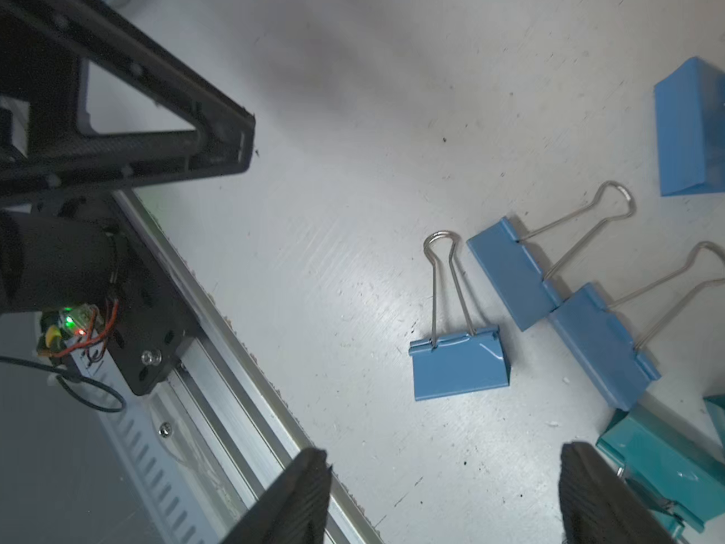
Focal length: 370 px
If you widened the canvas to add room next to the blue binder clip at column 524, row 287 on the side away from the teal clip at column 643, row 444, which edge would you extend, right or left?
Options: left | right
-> left
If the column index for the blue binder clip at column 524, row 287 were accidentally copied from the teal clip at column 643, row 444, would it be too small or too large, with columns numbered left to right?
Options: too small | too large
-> too large
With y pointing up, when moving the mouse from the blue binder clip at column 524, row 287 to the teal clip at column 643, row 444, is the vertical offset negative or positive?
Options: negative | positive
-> negative
